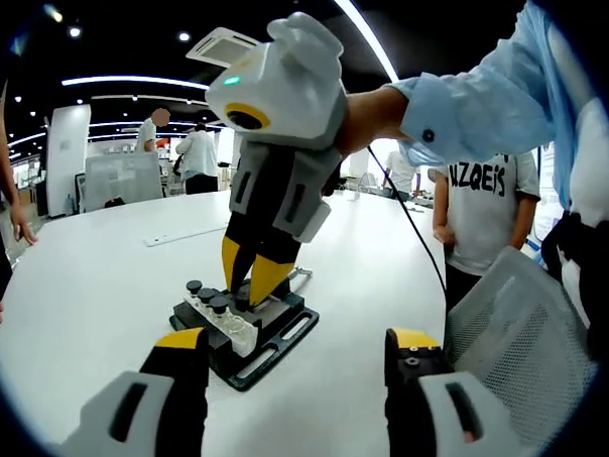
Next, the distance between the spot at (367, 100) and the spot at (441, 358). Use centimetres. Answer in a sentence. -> distance from the spot at (367, 100) to the spot at (441, 358) is roughly 19.0 cm
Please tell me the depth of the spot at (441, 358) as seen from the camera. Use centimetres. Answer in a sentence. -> By my estimate, the spot at (441, 358) is 6.4 cm from the camera.
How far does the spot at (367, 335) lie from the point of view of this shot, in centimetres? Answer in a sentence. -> The spot at (367, 335) has a depth from the camera of 24.2 cm.
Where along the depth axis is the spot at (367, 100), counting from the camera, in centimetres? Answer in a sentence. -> The spot at (367, 100) lies at roughly 15.5 cm from the camera.
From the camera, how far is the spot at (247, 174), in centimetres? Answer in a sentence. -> The spot at (247, 174) lies at roughly 16.3 cm from the camera.
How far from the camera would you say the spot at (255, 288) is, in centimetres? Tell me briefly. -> The scene depth at the spot at (255, 288) is 15.4 cm.
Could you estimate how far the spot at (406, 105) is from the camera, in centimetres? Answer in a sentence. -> Along the camera's viewing axis, the spot at (406, 105) is 15.6 cm out.
